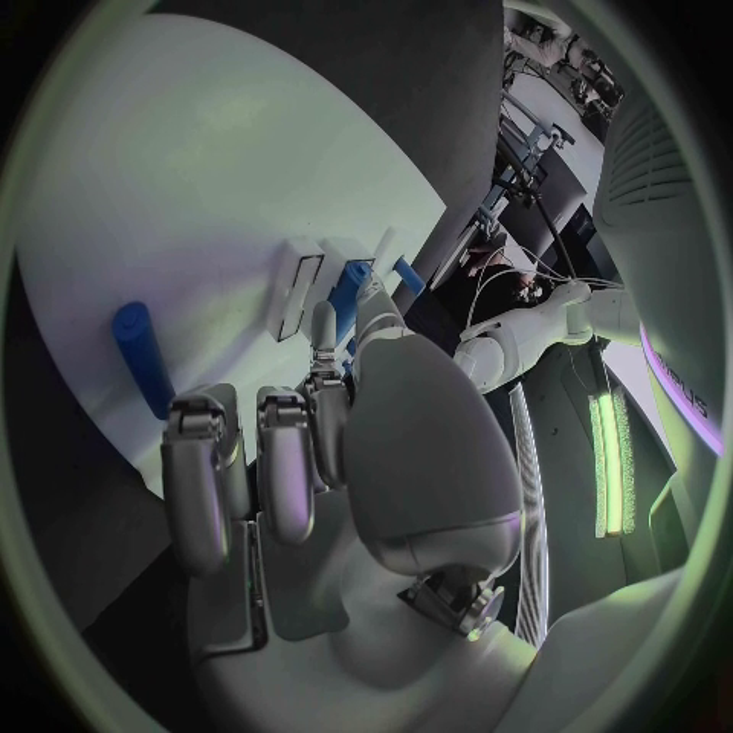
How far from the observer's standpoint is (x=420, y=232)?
24.3 centimetres

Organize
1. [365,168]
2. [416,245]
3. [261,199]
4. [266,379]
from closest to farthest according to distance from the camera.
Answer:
[261,199], [365,168], [266,379], [416,245]

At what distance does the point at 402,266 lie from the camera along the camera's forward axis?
0.23 m

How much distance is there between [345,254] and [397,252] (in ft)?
0.38

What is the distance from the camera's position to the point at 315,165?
76 mm

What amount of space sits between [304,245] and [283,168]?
3.7 centimetres

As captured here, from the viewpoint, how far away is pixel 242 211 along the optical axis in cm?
6.5

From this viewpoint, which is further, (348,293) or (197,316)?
(348,293)

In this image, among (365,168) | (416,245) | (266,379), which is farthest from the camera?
(416,245)

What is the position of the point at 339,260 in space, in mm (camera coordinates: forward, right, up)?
(117, -13, 51)

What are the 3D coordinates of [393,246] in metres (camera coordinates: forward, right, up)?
(0.189, 0.032, 0.095)

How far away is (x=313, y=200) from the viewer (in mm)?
90

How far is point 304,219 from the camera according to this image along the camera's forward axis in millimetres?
95

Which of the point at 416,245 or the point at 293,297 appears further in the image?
the point at 416,245

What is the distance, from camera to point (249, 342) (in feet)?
0.40

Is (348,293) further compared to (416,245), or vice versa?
(416,245)

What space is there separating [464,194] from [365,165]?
32.5 cm

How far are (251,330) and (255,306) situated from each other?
0.01 meters

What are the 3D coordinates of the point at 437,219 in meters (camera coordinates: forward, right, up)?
(0.261, 0.112, 0.173)

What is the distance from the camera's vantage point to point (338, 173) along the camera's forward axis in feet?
0.29

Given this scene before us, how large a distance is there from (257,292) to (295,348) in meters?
0.08

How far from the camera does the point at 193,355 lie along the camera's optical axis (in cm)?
8.5
